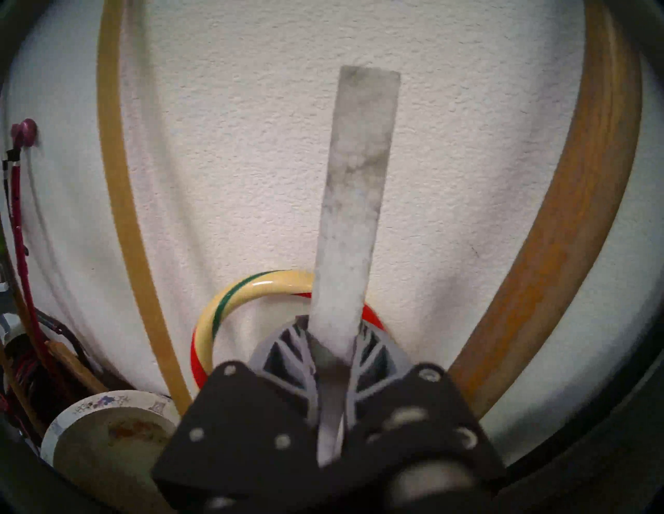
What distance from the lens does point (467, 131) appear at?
0.495 feet

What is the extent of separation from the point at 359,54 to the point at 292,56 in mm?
45

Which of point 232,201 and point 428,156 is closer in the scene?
point 428,156

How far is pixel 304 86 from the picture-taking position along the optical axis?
0.533 ft

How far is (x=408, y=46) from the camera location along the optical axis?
5.40 inches

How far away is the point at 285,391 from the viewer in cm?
7.3

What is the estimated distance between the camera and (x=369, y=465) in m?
0.047

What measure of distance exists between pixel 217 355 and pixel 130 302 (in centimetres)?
15.2

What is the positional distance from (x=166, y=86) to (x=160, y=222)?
131 mm

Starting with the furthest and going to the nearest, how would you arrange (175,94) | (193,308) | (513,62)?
(193,308)
(175,94)
(513,62)

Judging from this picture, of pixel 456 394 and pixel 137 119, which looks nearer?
pixel 456 394

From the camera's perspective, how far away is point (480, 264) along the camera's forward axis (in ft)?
0.613

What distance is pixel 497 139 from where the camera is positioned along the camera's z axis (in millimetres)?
148

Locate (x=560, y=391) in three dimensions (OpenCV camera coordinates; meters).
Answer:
(0.253, 0.153, 0.217)

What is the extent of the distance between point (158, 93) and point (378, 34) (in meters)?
0.182

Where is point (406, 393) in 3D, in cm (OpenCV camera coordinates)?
(2.2, 4.1, 6.8)

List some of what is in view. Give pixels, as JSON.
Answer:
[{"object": "thin white slat", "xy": [356, 201]}]

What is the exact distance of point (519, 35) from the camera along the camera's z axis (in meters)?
0.115
